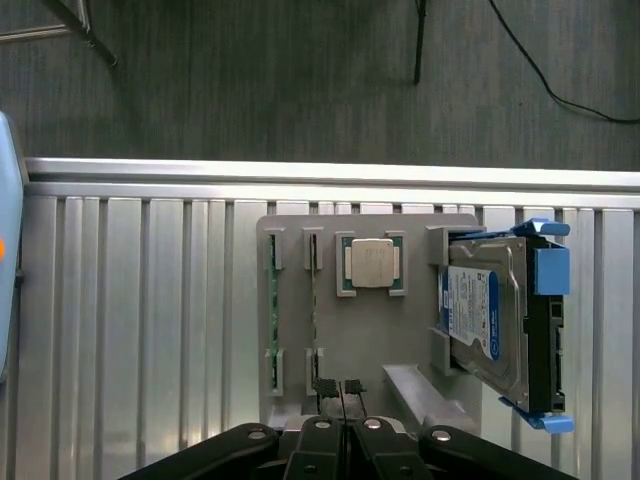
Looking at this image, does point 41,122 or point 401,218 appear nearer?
point 401,218

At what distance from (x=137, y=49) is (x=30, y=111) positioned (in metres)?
0.375

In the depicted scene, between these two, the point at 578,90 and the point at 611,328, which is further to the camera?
the point at 578,90

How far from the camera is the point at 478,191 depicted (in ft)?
1.265

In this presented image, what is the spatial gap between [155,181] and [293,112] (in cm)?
91.8

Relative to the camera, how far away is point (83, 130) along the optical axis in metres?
1.187

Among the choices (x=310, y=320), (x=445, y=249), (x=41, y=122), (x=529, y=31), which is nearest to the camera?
(x=445, y=249)

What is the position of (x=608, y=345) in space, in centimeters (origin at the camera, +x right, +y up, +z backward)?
(28.4, -9.9, -38.2)

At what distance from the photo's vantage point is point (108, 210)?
0.368 meters

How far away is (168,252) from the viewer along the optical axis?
1.209 feet

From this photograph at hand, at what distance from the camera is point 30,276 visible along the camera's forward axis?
1.191 feet

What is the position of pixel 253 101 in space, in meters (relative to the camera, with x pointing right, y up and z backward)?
(-0.203, 0.442, -1.214)

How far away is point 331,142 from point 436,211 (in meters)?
0.889

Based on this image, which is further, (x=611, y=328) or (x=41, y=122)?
(x=41, y=122)

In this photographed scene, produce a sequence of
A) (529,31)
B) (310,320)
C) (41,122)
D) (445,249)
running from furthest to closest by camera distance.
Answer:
(529,31) → (41,122) → (310,320) → (445,249)

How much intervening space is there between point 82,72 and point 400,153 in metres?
1.012

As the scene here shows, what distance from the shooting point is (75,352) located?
0.363 meters

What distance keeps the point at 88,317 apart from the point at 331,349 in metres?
0.229

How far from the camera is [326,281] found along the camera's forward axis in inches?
14.41

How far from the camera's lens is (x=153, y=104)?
3.934ft

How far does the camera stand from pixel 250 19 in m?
1.225

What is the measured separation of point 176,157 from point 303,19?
58.9 cm

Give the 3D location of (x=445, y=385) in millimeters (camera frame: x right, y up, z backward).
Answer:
(119, -133, -369)
